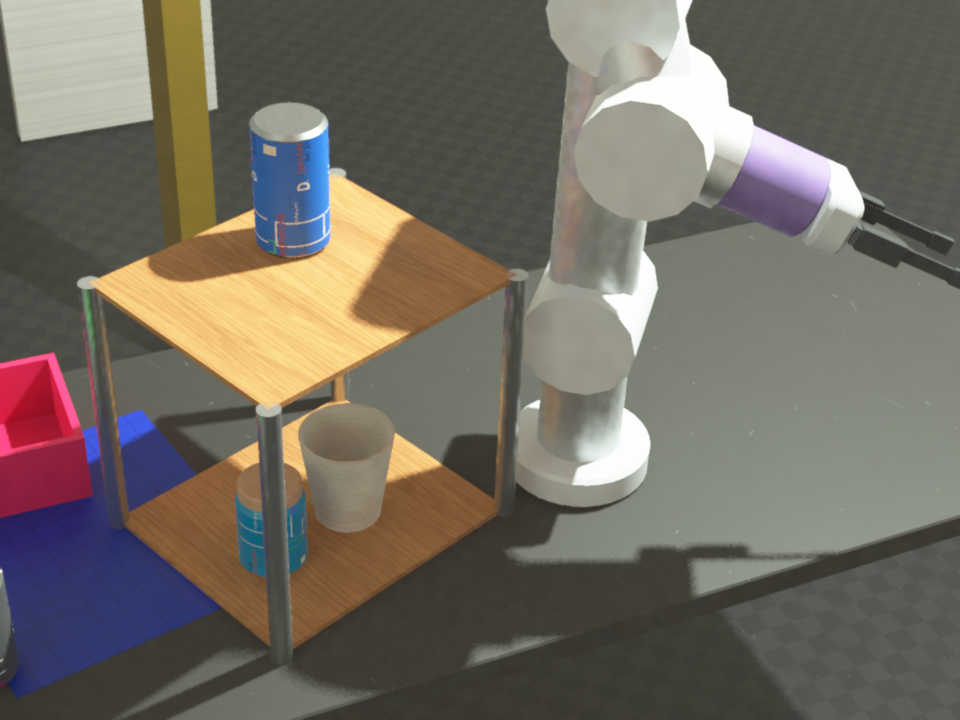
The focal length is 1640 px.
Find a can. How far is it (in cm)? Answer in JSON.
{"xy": [290, 180], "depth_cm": 138.4}
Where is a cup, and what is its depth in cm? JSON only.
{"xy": [351, 483], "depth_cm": 149.8}
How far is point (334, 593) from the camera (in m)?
1.48
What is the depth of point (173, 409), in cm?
169.7
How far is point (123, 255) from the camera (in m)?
3.41
